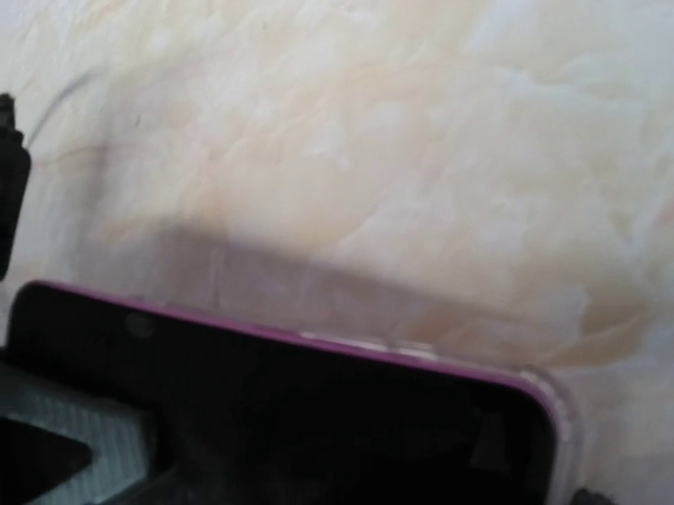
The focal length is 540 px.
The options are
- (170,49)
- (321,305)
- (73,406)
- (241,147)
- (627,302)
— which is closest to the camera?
(627,302)

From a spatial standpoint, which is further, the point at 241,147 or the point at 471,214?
the point at 241,147

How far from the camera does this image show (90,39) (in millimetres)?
262

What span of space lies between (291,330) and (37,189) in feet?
0.661

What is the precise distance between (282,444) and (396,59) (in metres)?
0.102

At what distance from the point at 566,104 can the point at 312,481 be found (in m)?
0.099

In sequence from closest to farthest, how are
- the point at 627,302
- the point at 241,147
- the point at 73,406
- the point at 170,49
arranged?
the point at 627,302, the point at 73,406, the point at 241,147, the point at 170,49

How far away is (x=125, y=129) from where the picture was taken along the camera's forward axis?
219 millimetres

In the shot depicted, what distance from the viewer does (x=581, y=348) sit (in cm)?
10.2

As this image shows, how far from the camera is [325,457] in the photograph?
0.108 metres

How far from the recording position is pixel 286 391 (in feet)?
0.368

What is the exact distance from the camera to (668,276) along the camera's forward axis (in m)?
0.094

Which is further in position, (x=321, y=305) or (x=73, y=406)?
(x=321, y=305)

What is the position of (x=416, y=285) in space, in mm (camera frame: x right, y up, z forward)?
(20, -8, 127)

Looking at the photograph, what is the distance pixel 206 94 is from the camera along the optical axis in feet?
0.615

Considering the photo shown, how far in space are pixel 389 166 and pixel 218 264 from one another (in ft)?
0.217

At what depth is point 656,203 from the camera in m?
0.097

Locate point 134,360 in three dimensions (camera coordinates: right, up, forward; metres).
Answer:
(-0.049, -0.027, 0.127)

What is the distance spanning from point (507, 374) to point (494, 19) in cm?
8.5

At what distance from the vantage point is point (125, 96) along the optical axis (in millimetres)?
225

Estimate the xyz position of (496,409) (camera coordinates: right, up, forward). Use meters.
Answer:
(0.031, -0.030, 0.097)

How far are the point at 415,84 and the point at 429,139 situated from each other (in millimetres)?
16
